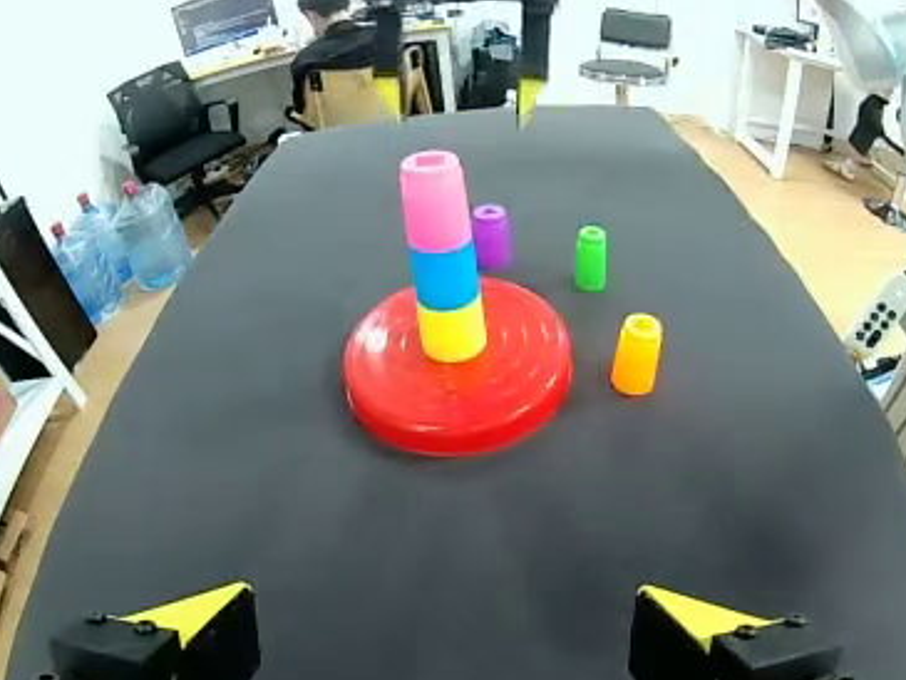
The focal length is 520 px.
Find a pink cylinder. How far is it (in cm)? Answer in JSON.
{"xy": [430, 174], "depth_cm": 27.4}
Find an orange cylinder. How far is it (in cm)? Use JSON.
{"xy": [634, 368], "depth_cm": 34.7}
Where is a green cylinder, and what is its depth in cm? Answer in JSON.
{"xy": [592, 237], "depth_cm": 41.2}
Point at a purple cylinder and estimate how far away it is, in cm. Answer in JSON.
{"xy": [492, 224], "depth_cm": 45.5}
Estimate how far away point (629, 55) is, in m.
2.263
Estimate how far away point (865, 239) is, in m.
1.748
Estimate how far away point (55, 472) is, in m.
1.336
